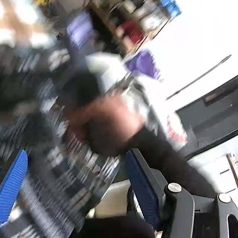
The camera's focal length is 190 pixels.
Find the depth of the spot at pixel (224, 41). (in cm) 135.4 cm
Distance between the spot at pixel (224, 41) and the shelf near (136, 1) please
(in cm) 84.5 cm
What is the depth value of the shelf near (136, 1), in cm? 128.8 cm
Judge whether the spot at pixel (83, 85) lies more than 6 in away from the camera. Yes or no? Yes
